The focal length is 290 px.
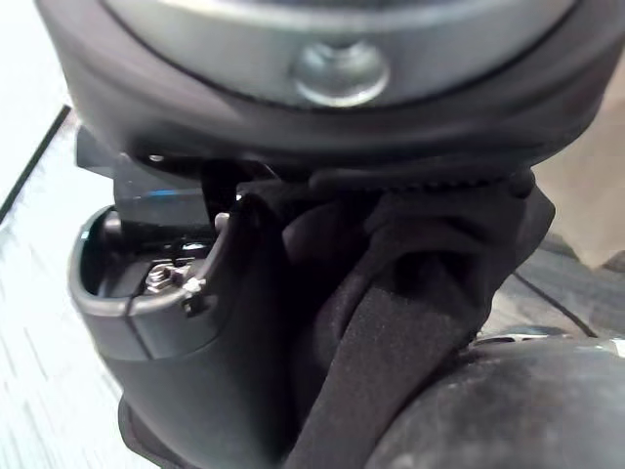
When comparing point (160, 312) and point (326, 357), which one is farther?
point (326, 357)

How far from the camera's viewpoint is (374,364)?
0.225ft

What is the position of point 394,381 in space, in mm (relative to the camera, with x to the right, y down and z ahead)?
(17, 33, 68)

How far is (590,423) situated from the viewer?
3.49 inches

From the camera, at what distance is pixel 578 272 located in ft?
1.752

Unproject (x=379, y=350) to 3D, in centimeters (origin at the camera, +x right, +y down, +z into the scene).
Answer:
(1.4, 2.6, 6.9)

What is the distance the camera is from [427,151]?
5.6 centimetres

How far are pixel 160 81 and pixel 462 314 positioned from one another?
0.079 meters

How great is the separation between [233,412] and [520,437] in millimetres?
82

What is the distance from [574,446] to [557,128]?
0.091m

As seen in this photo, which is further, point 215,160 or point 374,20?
point 215,160

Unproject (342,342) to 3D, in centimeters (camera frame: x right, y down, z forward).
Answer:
(0.6, 2.5, 7.1)

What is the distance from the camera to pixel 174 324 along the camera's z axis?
5.3cm

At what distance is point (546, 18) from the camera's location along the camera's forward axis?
0.042m

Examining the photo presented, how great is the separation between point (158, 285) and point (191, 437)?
0.041 meters

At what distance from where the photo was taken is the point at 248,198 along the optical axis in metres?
0.069

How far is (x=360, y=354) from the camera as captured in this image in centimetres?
6.9

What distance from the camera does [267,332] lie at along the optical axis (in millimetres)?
69

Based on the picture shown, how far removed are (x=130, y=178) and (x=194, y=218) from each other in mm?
16

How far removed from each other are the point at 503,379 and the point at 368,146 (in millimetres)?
89
